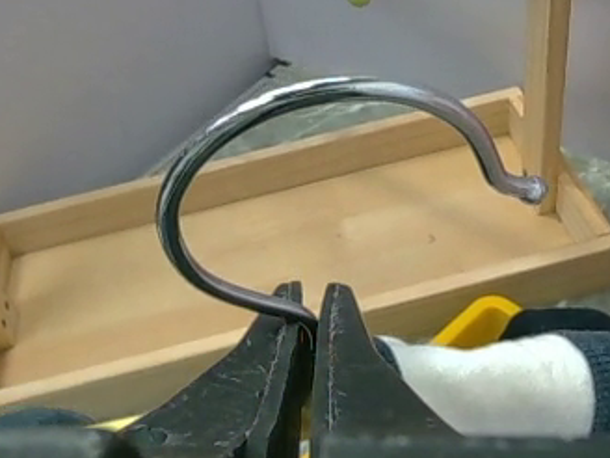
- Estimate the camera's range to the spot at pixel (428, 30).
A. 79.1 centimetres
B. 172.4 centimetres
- A
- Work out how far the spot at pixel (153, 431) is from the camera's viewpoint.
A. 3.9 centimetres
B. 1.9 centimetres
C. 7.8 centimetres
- C
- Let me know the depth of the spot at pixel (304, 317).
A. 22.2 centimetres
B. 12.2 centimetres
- B
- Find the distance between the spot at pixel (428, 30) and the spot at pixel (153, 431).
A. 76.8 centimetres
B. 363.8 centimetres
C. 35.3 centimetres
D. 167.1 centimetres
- A
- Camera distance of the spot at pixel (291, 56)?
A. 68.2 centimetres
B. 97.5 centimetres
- B
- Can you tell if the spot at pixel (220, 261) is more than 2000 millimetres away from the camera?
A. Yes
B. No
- B
